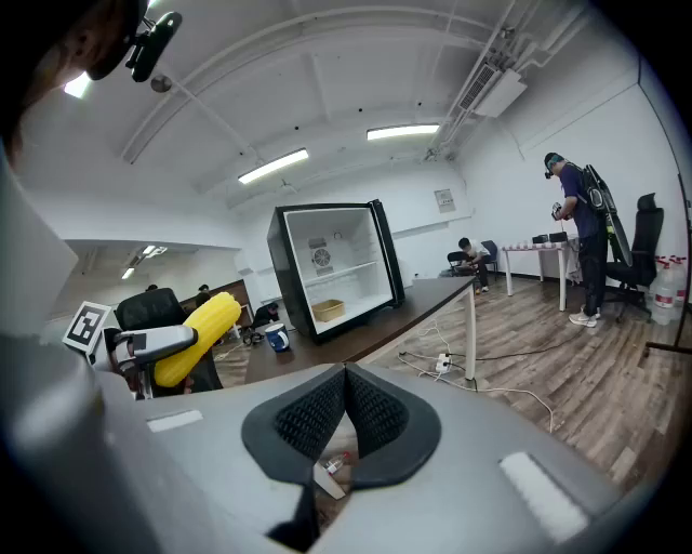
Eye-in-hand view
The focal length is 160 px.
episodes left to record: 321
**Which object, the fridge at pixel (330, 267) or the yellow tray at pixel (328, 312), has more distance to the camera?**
The fridge

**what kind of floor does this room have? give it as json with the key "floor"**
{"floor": "wood-look planks"}

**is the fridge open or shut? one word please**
open

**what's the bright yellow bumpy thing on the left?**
it's a corn cob, probably a toy one.

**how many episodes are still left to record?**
there are 321 episodes left to record.

